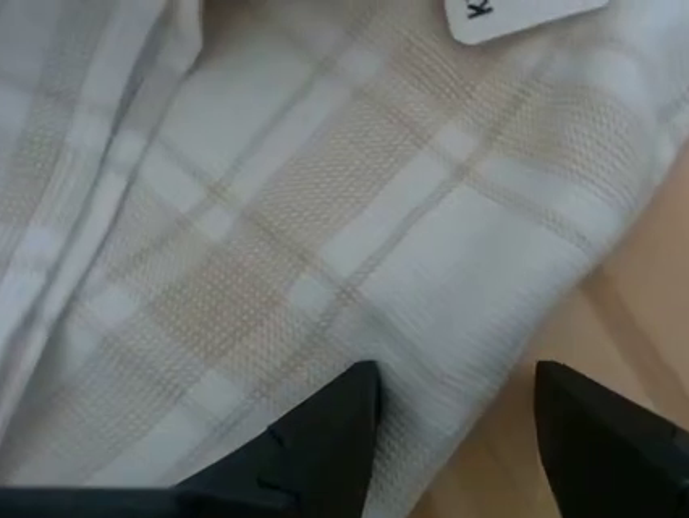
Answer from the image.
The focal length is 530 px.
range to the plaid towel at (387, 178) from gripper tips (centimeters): 5
